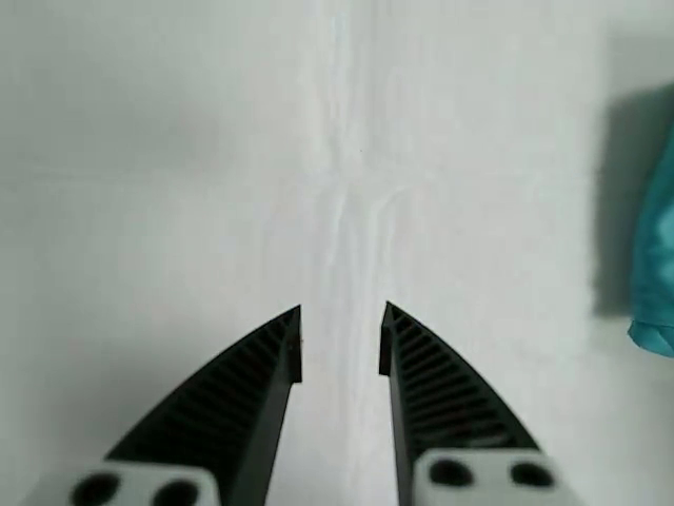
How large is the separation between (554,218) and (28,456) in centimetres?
31.6

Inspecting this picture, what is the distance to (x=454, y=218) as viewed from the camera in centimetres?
23.0

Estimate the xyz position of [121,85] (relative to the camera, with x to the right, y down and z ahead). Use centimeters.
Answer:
(-10.5, -8.2, 23.5)

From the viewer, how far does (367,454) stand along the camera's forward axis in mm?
259

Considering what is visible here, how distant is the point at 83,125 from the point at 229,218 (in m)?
0.086

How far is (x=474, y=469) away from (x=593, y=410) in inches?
8.09

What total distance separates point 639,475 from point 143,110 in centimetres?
31.3

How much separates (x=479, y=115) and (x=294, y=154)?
0.089 metres

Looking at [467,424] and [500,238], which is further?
[500,238]

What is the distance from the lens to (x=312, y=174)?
0.232 metres

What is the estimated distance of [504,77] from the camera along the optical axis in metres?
0.217

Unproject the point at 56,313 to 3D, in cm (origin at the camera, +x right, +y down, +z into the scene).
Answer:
(-15.1, 3.3, 25.8)

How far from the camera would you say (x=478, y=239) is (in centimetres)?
23.1

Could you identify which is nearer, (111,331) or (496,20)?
(496,20)

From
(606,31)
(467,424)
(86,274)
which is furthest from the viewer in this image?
(86,274)

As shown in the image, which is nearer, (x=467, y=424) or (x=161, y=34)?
(x=467, y=424)

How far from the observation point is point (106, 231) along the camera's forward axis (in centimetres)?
24.8

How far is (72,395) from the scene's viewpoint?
0.874 ft

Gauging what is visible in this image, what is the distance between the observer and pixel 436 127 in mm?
223

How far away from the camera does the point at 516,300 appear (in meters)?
0.236

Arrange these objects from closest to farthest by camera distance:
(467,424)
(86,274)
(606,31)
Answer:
(467,424)
(606,31)
(86,274)

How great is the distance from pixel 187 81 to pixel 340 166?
0.084 metres

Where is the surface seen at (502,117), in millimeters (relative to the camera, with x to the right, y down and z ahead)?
(77, -62, 220)
